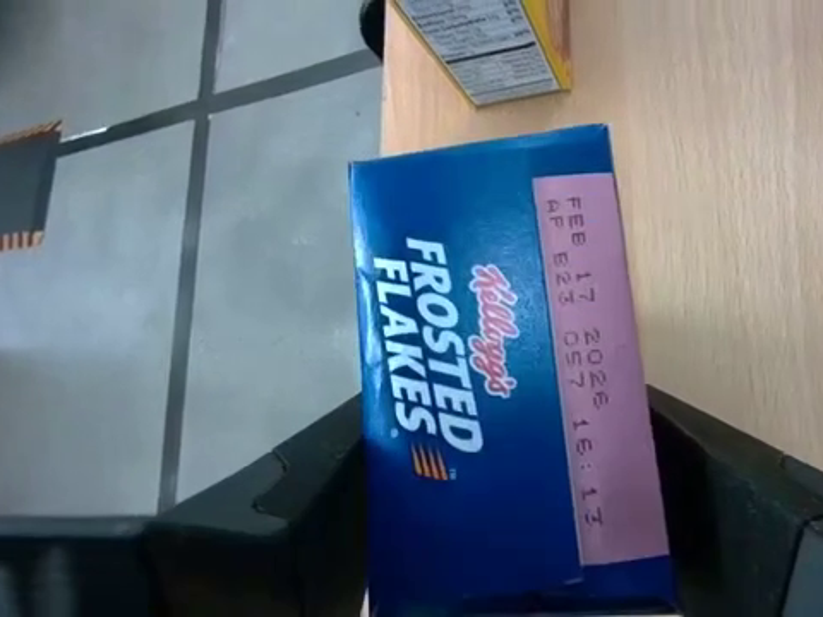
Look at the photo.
I need to point straight at the yellow box @ 494,40. How much left/right, how much up/down? Use a full sentence.
=> You point straight at the yellow box @ 494,40 after moving 1 millimeter left and 78 millimeters up.
What is the forward (approach-axis) distance from the jaw tips to the yellow box @ 494,40? Use a full sentence.
=> Measured along the approach axis, the fingertips are short of the yellow box @ 494,40 by 111 millimeters.
Range to the blue cereal box @ 518,515? Use a full sentence.
=> The z-distance from the camera to the blue cereal box @ 518,515 is 76 millimeters.
